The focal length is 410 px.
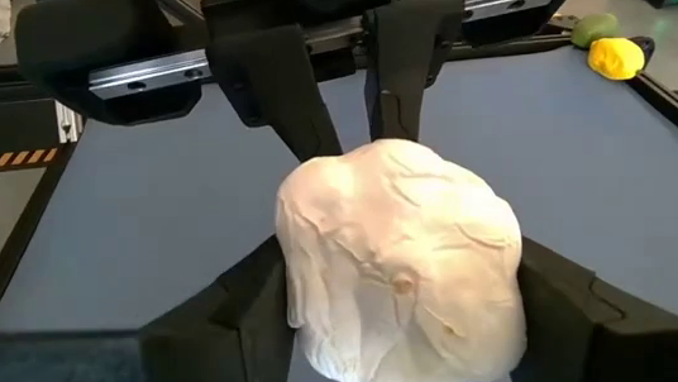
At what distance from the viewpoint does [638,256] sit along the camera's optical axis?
1.196ft

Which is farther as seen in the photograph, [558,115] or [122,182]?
[558,115]

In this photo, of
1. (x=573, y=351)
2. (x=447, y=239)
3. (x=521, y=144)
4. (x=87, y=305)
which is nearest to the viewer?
(x=573, y=351)

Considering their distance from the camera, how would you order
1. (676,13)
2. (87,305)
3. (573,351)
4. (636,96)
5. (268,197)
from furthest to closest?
(676,13), (636,96), (268,197), (87,305), (573,351)

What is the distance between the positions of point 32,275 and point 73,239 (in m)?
0.04

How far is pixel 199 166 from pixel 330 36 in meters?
0.35

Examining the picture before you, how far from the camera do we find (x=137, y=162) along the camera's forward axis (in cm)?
46.7

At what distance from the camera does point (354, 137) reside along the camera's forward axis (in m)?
0.48

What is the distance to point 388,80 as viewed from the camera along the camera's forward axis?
0.436 feet

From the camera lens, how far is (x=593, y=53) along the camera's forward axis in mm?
562

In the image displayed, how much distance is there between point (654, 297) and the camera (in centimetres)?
33.6

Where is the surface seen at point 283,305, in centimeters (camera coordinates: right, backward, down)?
(-1.1, -8.4, 2.3)

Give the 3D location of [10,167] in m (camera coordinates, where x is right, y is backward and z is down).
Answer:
(-0.375, -0.466, -0.027)

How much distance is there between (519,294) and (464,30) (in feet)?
0.36

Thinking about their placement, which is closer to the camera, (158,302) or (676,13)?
(158,302)

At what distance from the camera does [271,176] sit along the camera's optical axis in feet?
1.46

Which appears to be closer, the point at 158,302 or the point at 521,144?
the point at 158,302

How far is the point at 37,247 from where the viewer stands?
386mm

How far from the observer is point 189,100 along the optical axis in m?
0.15

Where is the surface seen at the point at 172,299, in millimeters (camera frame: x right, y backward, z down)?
(-139, -346, 90)

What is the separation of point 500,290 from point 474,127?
0.45 meters

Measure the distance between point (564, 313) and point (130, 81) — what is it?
133mm

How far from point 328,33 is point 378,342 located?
103 mm
